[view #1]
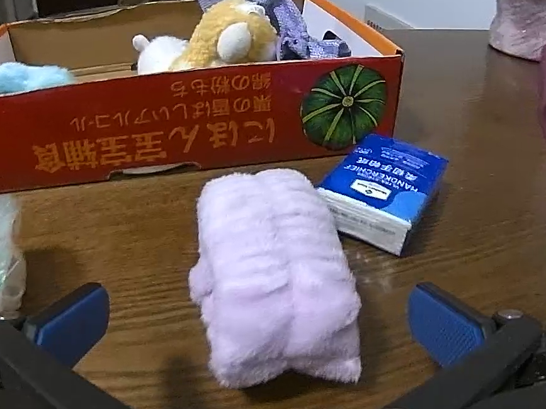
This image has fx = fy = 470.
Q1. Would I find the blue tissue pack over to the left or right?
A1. right

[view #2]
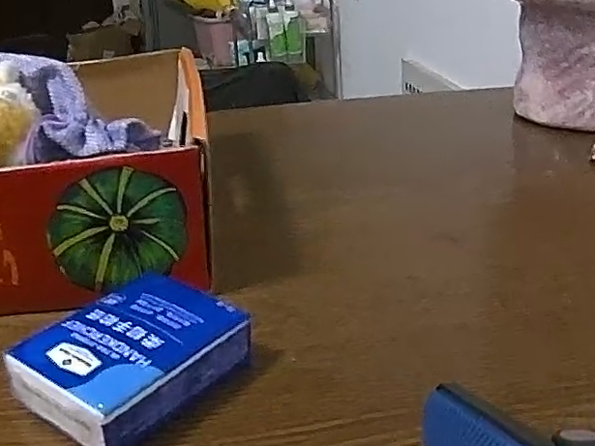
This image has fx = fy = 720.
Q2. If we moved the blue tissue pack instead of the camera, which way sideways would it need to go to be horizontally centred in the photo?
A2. right

